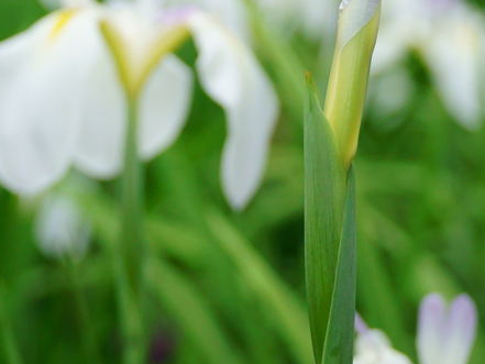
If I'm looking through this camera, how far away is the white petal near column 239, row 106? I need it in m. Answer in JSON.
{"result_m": 0.476}
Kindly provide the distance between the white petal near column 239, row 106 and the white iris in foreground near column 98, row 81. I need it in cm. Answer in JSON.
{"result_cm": 6.7}
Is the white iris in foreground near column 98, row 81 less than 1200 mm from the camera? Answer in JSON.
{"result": true}
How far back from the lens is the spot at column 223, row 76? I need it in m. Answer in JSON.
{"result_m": 0.480}
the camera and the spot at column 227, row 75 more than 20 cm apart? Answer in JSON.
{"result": true}
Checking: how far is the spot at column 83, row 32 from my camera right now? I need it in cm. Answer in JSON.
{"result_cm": 49.3}
